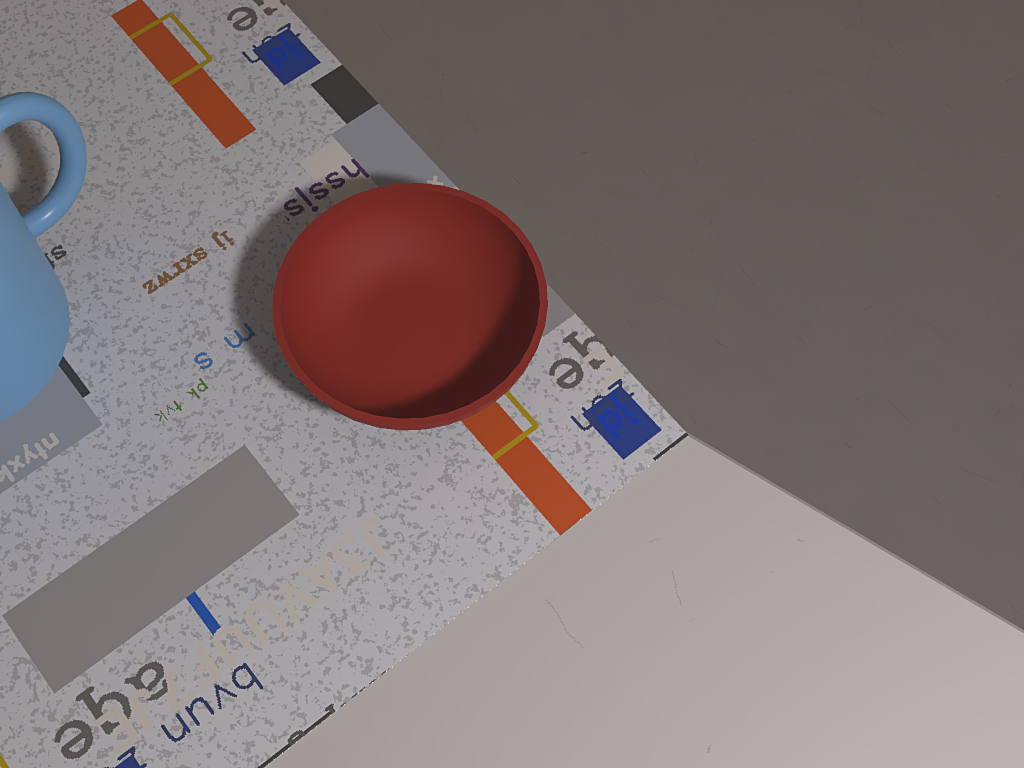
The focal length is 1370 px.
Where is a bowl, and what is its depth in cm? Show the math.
Location: (410, 306)
Edge pixels: (317, 398), (503, 213)
Apparent span = √((503 - 317)² + (398 - 213)²) = 262 px
Actual span ≈ 10.2 cm
Depth = focal length · actual span / apparent span = 1370 · 10.2 / 262 = 53.3 cm
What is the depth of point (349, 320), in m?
0.534
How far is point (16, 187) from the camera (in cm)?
56.4
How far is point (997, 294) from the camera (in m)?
1.605
